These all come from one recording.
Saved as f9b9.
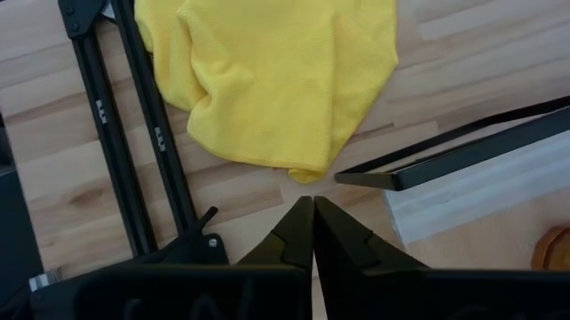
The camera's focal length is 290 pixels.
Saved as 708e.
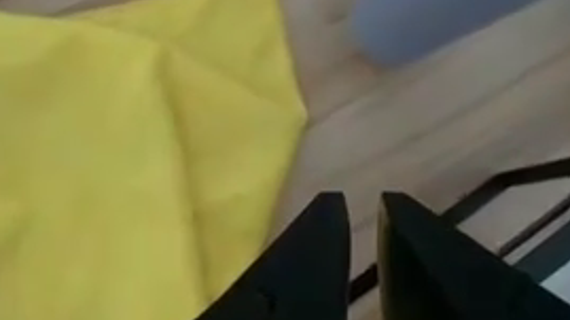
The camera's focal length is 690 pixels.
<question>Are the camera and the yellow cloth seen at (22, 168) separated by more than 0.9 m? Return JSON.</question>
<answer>{"answer": false}</answer>
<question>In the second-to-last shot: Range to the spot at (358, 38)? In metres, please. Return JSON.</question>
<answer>{"answer_m": 0.333}</answer>
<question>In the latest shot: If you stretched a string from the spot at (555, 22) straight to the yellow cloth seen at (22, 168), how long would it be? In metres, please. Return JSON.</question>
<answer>{"answer_m": 0.351}</answer>
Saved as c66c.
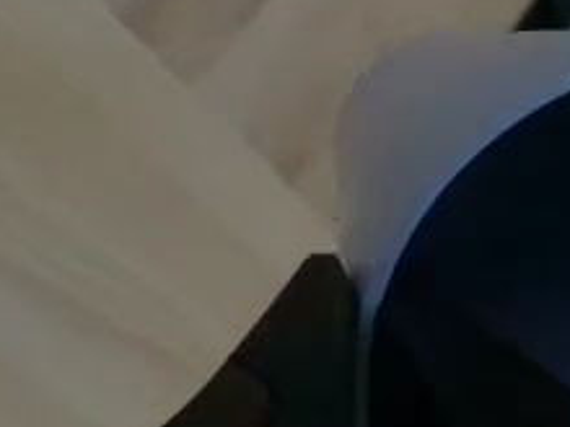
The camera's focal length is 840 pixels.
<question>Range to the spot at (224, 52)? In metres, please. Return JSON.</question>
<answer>{"answer_m": 0.493}</answer>
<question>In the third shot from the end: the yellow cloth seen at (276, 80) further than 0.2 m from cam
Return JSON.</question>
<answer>{"answer": true}</answer>
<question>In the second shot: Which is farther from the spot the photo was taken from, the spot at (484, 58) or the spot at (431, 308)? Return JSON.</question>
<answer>{"answer": "spot at (484, 58)"}</answer>
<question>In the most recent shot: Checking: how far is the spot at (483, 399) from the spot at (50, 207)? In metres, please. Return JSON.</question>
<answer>{"answer_m": 0.262}</answer>
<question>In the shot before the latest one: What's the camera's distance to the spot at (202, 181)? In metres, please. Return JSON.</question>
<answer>{"answer_m": 0.408}</answer>
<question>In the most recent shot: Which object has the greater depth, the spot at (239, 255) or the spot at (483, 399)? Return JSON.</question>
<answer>{"answer": "spot at (239, 255)"}</answer>
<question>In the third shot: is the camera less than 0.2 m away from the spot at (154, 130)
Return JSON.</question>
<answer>{"answer": false}</answer>
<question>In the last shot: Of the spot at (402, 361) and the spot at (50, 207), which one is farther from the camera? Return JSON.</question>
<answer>{"answer": "spot at (50, 207)"}</answer>
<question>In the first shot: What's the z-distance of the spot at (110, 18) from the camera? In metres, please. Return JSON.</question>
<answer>{"answer_m": 0.337}</answer>
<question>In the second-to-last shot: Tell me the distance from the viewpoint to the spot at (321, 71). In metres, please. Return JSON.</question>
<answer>{"answer_m": 0.434}</answer>
